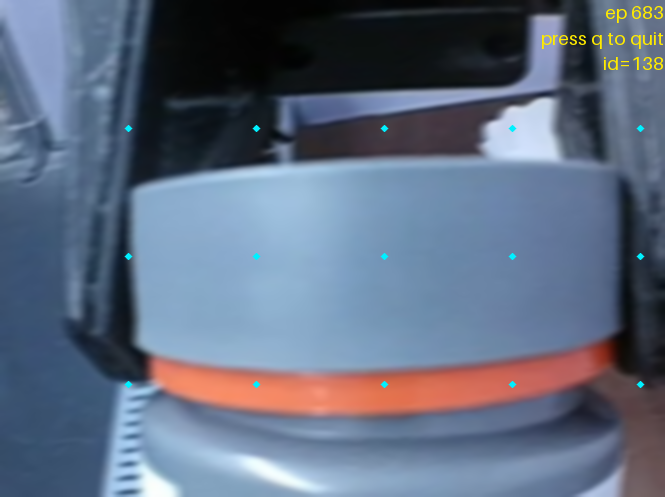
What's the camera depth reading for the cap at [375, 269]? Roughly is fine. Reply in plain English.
The cap at [375, 269] lies at roughly 5 centimeters from the camera.
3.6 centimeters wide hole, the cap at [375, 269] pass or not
Yes.
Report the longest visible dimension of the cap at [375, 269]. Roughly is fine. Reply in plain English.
The actual length of the cap at [375, 269] is close to 4 centimeters.
